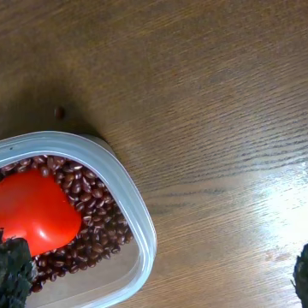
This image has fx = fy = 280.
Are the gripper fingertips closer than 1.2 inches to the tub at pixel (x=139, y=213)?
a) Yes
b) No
b
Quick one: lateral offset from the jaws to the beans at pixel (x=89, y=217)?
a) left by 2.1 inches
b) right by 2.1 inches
a
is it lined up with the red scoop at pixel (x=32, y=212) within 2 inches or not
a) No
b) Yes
a
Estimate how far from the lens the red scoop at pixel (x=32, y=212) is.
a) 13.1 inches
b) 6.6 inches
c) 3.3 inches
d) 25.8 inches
b
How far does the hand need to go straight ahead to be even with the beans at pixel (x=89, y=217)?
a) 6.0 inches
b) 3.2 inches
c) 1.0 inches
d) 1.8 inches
b
